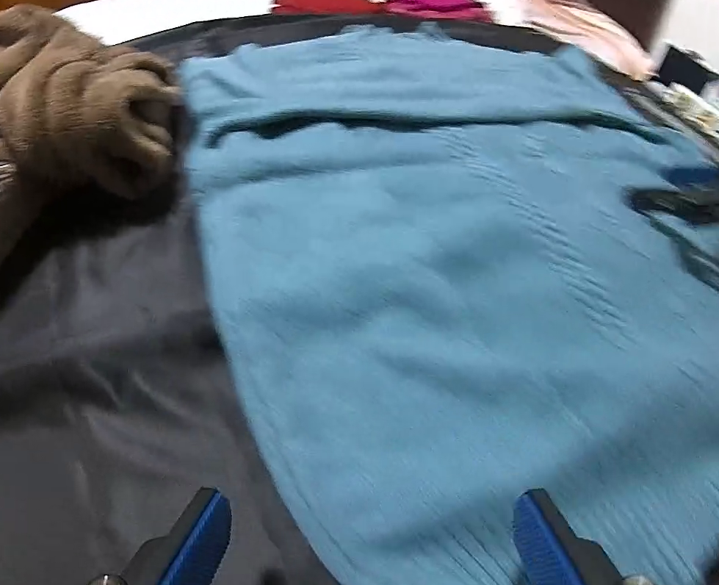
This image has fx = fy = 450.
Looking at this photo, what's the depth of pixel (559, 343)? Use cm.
Approximately 19.2 cm.
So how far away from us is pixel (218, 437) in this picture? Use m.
Approximately 0.159 m.
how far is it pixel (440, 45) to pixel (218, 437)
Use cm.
Approximately 51.1 cm.
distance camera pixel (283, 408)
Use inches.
Approximately 6.4 in.
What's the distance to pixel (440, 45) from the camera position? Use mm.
Approximately 488 mm.
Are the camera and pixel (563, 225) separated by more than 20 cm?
Yes.
